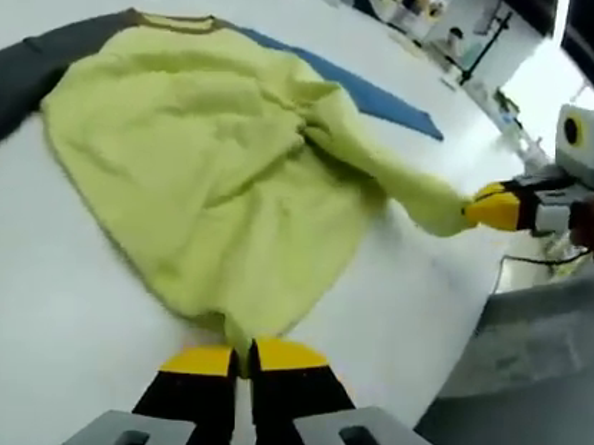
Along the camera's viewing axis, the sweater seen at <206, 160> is 0.198 m out.
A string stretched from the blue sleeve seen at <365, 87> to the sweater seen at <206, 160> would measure 0.364 m.
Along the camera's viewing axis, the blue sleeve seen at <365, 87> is 0.460 m out.
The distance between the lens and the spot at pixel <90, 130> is 0.159 m.
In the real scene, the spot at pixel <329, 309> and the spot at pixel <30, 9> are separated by 0.459 m, point to point.
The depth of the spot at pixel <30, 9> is 0.188 m.
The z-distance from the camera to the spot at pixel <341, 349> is 0.176 m.
